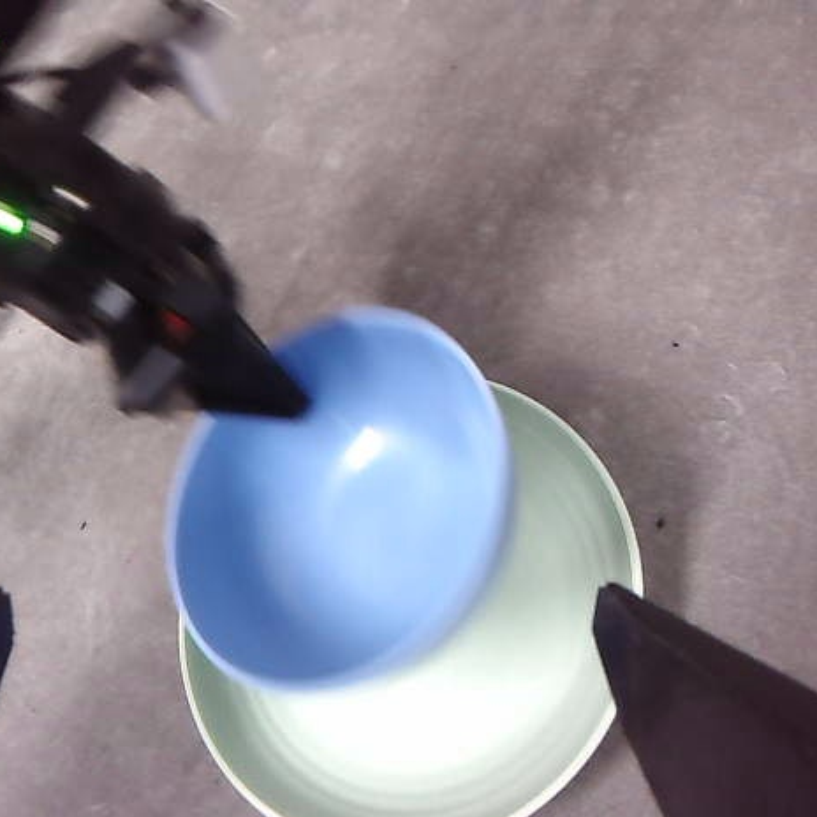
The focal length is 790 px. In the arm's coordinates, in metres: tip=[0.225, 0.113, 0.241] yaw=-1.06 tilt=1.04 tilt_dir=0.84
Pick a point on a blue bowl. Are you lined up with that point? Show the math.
Blue bowl: at (337, 536)
Going straight down, the gripper lands at: (590, 807)
Offset right in the image ≈ -0.073 m
Offset up in the image ≈ 0.099 m
Image right, in the arm's axes = (cos(yaw), sin(yaw)) = (cos(-1.06), sin(-1.06)) = (0.489, -0.872)
Image up, in the arm's axes = (-sin(yaw), cos(yaw)) = (0.872, 0.489)
Move = offset right × image right + offset up × image up = -0.073 × (0.489, -0.872) + 0.099 × (0.872, 0.489) = (0.051, 0.112) m
Target = tip + move = (0.225, 0.113) + (0.051, 0.112) = (0.276, 0.225) m
Length of the move = √(0.051² + 0.112²) = 0.123 m
Lined up (within 0.02 m)? 0.123 ≥ 0.02, so no
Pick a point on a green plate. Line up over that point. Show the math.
Green plate: at (448, 749)
Going straight down, the gripper lands at: (590, 807)
Offset right in the image ≈ -0.049 m
Offset up in the image ≈ 0.023 m
Image right, in the arm's axes = (cos(yaw), sin(yaw)) = (cos(-1.06), sin(-1.06)) = (0.489, -0.872)
Image up, in the arm's axes = (-sin(yaw), cos(yaw)) = (0.872, 0.489)
Move = offset right × image right + offset up × image up = -0.049 × (0.489, -0.872) + 0.023 × (0.872, 0.489) = (-0.004, 0.054) m
Target = tip + move = (0.225, 0.113) + (-0.004, 0.054) = (0.221, 0.167) m
Length of the move = √((-0.004)² + 0.054²) = 0.054 m
Lined up before moving (within 0.02 m)? 0.054 ≥ 0.02, so no
